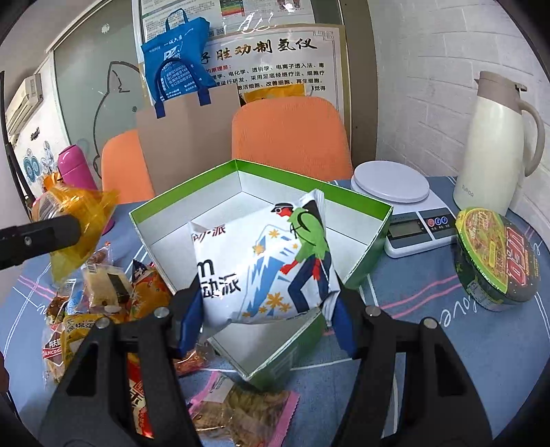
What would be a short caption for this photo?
Gripper holding a packet over a bin
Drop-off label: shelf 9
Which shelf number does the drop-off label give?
The label gives shelf 9.
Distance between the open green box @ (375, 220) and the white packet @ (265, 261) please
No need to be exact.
I get 18cm.
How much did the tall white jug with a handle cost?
The photo can't show what the jug cost.
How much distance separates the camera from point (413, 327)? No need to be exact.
Roughly 6cm from the viewpoint.
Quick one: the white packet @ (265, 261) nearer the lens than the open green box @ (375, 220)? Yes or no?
yes
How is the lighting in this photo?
Bright and even
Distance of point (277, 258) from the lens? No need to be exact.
The depth is 9cm.
